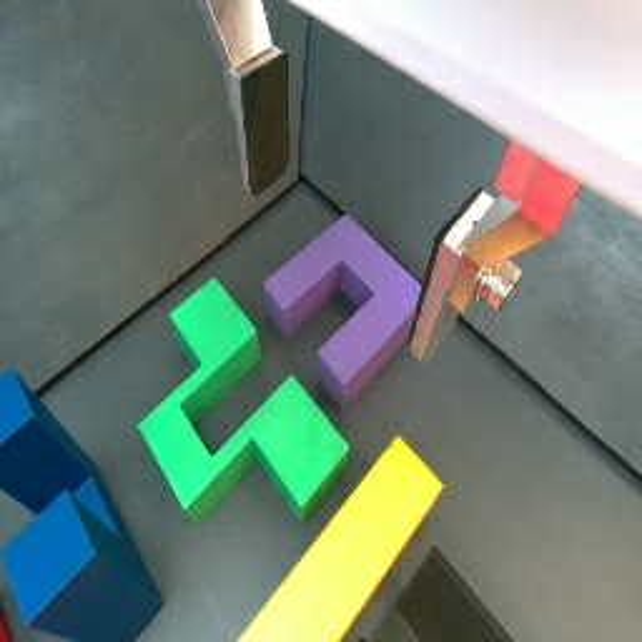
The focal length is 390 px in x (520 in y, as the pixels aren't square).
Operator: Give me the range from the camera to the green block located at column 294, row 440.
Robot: 0.268 m.
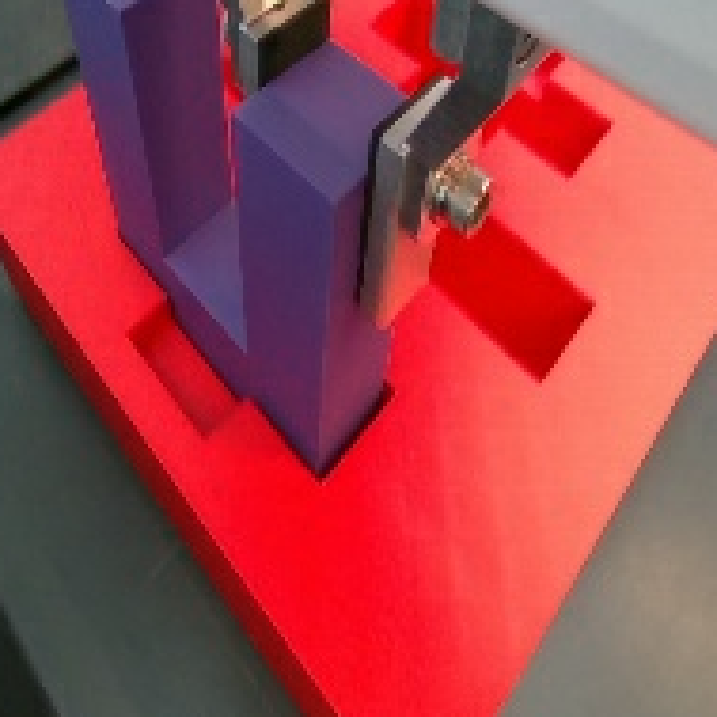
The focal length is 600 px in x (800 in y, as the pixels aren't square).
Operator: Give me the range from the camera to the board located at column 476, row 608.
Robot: 0.160 m.
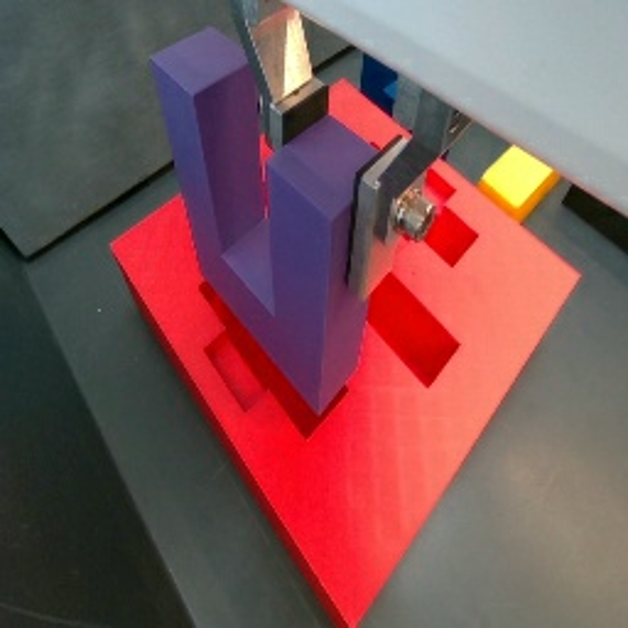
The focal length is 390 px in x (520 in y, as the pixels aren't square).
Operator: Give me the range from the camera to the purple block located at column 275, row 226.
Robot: 0.138 m.
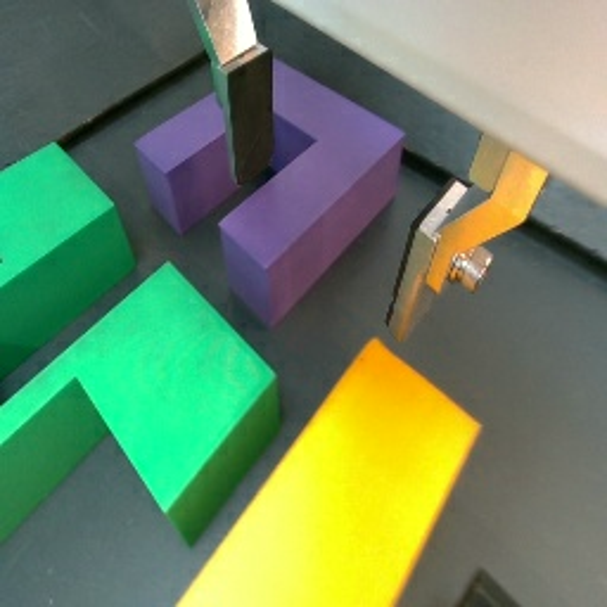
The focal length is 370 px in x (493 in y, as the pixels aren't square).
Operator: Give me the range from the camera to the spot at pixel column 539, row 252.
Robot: 0.191 m.
